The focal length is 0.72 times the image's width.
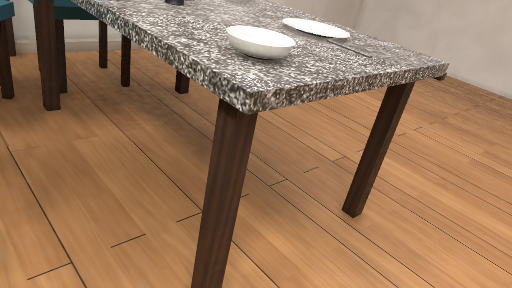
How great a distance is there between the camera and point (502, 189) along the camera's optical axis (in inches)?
88.47

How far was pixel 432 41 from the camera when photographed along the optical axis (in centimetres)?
473.6

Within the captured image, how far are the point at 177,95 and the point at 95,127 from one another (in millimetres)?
700

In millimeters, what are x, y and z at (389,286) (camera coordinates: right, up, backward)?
(497, -530, -1388)

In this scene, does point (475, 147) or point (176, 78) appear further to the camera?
point (475, 147)

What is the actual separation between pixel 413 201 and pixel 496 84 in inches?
127.48

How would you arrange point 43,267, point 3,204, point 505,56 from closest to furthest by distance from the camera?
point 43,267 → point 3,204 → point 505,56

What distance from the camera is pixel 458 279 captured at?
1491mm

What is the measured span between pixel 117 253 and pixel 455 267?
1.340 m

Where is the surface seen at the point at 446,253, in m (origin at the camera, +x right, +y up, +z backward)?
(0.827, -0.475, -1.619)

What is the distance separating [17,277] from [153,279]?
1.316 ft

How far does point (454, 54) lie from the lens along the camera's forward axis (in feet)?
15.022

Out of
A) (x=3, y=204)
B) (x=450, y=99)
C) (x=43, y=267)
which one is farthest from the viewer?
(x=450, y=99)

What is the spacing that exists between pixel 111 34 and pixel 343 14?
10.706 ft

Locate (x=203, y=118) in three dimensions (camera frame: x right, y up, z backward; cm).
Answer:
(-32.7, 15.9, -232.7)

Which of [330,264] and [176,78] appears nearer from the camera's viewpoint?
[330,264]

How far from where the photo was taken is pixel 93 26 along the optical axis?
3010mm

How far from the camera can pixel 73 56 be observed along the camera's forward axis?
9.311ft

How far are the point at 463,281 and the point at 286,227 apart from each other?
2.395 feet

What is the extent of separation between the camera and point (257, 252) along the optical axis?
1.413m

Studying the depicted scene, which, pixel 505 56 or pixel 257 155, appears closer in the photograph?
pixel 257 155

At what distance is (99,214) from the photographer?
1.432m

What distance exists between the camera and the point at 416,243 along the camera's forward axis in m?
1.640
